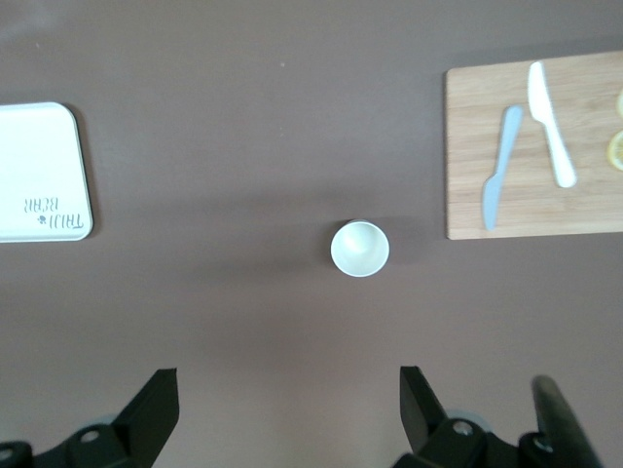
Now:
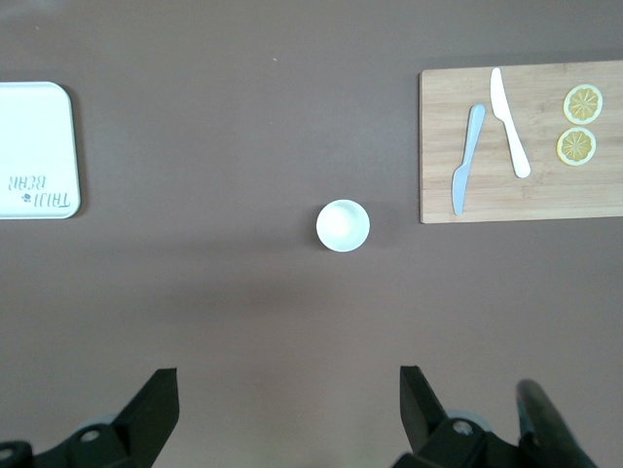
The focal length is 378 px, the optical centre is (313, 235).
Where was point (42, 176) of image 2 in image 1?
[54, 198]
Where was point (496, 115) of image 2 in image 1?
[535, 117]
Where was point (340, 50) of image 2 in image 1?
[354, 50]
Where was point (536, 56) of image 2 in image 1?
[587, 43]
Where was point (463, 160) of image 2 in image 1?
[496, 169]
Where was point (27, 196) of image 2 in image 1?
[42, 218]
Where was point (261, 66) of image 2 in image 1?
[268, 73]
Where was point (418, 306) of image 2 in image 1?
[444, 326]
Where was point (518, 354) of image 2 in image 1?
[556, 377]
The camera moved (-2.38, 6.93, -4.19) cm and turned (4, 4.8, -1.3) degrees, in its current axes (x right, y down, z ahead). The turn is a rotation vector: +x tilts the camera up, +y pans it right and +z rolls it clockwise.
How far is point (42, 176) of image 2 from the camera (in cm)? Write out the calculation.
In image 1: (54, 198)
Lens distortion: small
Corrected for the turn = (54, 198) rotated by (-4, -4.8, 1.3) degrees = (7, 216)
Disparity in y = 216 - 176 = 40 px
Pixels from centre = 216 - 235 = -19 px
Depth = (focal length * move down - pixels from centre * move ahead) / disparity = (378 * 6.93 - (-19) * (-4.19)) / 40 = (2619.54 - 79.61) / 40 = 2539.93 / 40 = 63.5 cm
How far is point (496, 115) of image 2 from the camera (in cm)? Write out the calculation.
In image 1: (535, 117)
Lens distortion: small
Corrected for the turn = (535, 117) rotated by (-4, -4.8, 1.3) degrees = (493, 154)
Disparity in y = 154 - 115 = 39 px
Pixels from centre = 154 - 235 = -81 px
Depth = (focal length * move down - pixels from centre * move ahead) / disparity = (378 * 6.93 - (-81) * (-4.19)) / 39 = (2619.54 - 339.39) / 39 = 2280.15 / 39 = 58.5 cm
